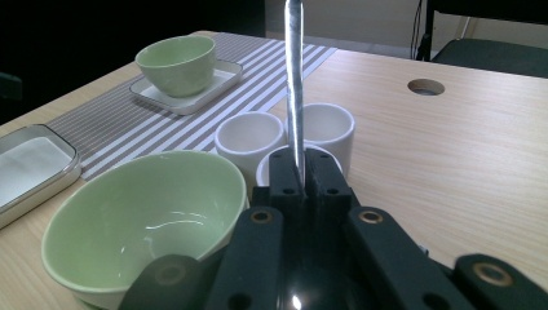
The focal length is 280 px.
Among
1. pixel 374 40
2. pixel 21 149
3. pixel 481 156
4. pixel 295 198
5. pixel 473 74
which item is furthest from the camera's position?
pixel 374 40

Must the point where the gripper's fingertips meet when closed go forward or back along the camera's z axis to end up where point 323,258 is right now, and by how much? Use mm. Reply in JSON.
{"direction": "back", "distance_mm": 33}

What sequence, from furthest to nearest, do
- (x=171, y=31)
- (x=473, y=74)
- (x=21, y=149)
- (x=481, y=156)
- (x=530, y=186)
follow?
(x=171, y=31) > (x=473, y=74) > (x=21, y=149) > (x=481, y=156) > (x=530, y=186)

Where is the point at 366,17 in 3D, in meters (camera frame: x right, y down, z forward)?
(0.486, -0.714, 1.457)

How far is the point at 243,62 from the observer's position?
0.53m

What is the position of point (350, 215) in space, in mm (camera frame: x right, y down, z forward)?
(20, 15, 71)

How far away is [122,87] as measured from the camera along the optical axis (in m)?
0.50

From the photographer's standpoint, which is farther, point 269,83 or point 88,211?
point 269,83

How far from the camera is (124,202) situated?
8.65 inches

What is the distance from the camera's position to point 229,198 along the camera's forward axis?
0.696ft

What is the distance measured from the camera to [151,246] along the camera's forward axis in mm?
232

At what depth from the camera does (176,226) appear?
0.24 meters

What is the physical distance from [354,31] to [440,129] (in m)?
1.39

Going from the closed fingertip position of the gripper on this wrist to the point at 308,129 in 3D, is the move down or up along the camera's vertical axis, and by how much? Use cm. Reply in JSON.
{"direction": "up", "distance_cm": 3.1}

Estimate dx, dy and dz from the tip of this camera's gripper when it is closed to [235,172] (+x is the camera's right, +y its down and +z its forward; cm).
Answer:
(-3.5, 0.7, 8.8)

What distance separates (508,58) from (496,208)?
3.059 feet

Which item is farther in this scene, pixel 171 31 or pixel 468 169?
pixel 171 31

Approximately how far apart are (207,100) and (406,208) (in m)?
0.30

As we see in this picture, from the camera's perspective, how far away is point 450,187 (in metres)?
0.27

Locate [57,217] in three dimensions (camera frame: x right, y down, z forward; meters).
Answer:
(-0.134, 0.039, 0.172)

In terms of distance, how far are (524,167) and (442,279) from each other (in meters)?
0.32

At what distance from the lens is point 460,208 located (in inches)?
9.92

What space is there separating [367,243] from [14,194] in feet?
1.34

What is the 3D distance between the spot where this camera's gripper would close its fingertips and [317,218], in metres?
0.04

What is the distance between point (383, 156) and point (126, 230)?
0.26 m

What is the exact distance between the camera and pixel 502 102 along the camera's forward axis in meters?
0.36

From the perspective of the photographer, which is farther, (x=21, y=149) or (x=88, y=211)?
(x=21, y=149)
